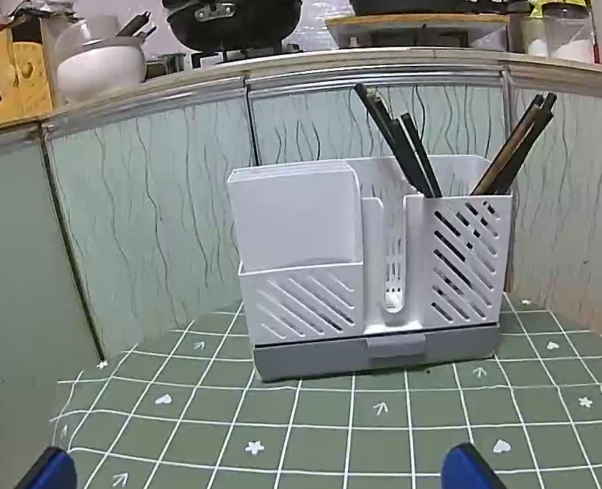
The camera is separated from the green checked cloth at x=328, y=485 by 0.27 m.
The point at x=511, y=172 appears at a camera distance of 0.34 m.
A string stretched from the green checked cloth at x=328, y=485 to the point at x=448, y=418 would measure 0.12 m.
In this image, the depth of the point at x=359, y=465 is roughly 0.29 m.
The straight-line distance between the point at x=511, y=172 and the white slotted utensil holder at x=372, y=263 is 0.15 m.
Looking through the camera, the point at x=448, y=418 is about 0.33 m away.
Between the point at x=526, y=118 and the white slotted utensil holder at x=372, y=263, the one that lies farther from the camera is the white slotted utensil holder at x=372, y=263.
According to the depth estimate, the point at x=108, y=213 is 0.86 m from the camera.
